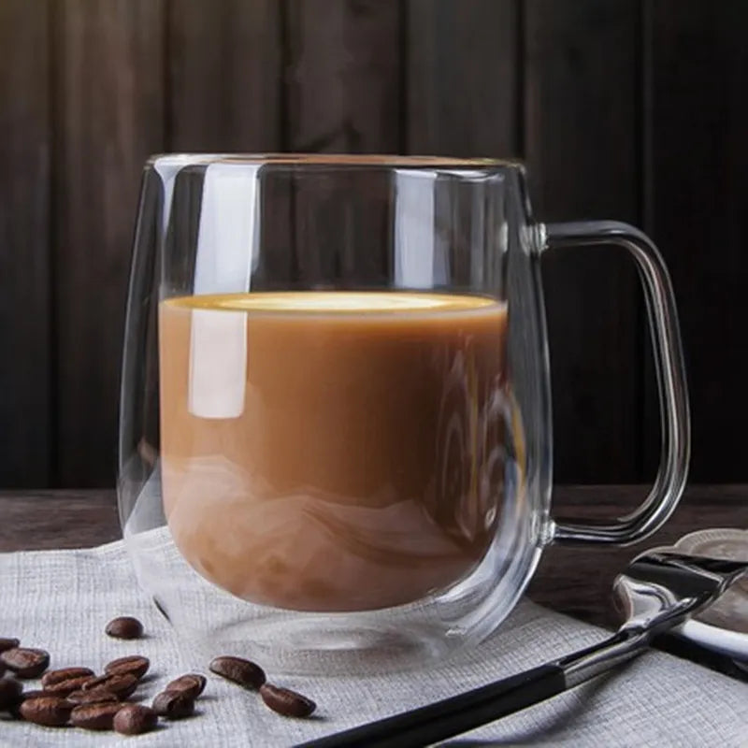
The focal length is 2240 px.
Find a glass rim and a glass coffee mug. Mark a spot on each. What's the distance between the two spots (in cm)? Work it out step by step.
Glass rim: pixel (337, 160), depth: about 44.3 cm
Glass coffee mug: pixel (352, 402), depth: about 44.2 cm
Gap across the image: about 4.8 cm
Depth gap = 44.3 - 44.2 = 0.1 cm
Total distance = sqrt(gap across the image^2 + depth gap^2) = sqrt(4.8^2 + 0.1^2) = 4.8 cm
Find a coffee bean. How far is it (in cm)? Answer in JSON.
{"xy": [238, 671], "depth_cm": 44.4}
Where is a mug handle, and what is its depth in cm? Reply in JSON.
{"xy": [665, 381], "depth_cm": 47.5}
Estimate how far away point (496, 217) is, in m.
0.461
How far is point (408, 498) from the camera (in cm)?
44.9
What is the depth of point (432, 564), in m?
0.458
